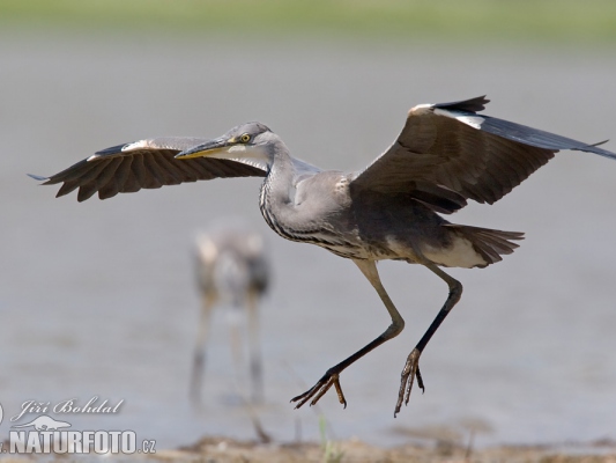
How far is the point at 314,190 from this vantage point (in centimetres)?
1302

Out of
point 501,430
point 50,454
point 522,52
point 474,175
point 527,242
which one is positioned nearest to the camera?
point 474,175

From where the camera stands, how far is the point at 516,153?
40.5 feet

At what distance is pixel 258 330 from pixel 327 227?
39.3 feet

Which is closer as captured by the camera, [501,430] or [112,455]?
[112,455]

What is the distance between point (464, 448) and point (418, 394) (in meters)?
3.79

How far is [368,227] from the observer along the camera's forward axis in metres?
13.0

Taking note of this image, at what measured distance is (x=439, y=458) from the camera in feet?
51.7

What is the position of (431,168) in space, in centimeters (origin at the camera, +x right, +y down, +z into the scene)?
(65, -33, 1255)

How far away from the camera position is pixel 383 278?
2786 centimetres

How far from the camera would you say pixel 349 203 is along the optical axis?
509 inches

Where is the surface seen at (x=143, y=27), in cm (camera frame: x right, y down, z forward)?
(-552, -687, 7988)

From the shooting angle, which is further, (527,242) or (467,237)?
(527,242)

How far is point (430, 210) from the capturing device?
13.3 m

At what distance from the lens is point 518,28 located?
262 ft

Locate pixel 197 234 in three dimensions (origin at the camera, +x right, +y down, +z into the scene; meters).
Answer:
(-1.22, 0.03, 26.06)

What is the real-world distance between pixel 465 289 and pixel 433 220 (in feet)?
45.2

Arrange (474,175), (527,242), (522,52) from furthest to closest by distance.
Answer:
(522,52) → (527,242) → (474,175)

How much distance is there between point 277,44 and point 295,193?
218 ft

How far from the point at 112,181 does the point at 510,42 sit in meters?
65.6

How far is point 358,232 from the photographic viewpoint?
42.5 ft

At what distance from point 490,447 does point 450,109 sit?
6.33 metres
